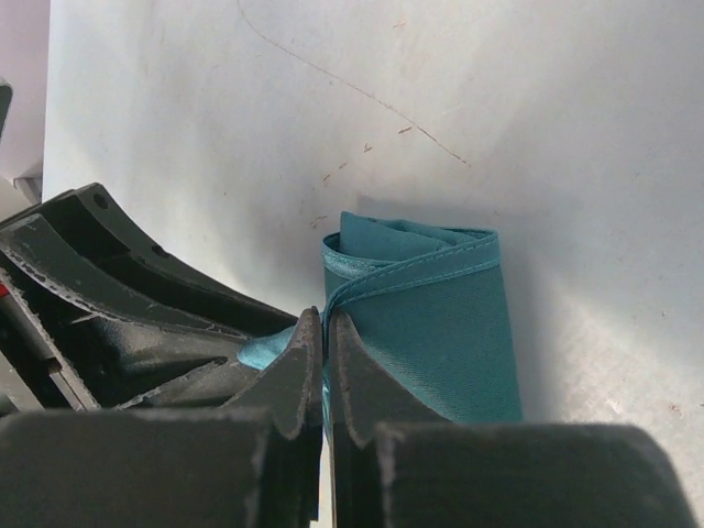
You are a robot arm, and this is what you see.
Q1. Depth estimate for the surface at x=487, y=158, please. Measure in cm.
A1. 16.0

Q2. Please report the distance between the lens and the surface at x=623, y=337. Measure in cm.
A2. 14.3

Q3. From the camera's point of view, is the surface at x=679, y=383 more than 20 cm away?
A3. Nope

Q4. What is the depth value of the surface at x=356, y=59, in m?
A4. 0.188

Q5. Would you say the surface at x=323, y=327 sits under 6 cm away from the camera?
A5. Nope

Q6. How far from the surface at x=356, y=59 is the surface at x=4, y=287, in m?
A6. 0.153

